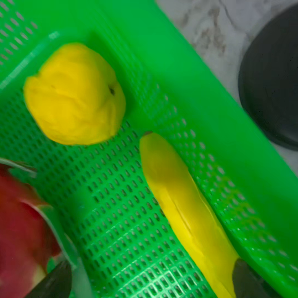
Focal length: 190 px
Is the yellow round fruit located at (75, 95) located at the right of the gripper, in this picture? Answer: No.
What depth does the camera see the banana located at (187, 211) at, in centimetres? Answer: 13.6
If I wanted my jaws lined up with the banana located at (187, 211), how far would I slide sideways, in centimetres? Positive means left. Answer: -2.7
How far forward of the tool tip is the yellow round fruit located at (75, 95), along the tool axis, in centimetres? Answer: 7.5
How much should the hand move up or down, in its own frame, to line up with the yellow round fruit located at (75, 95), in centimetres? Use signs: + is down. Answer: -7.0
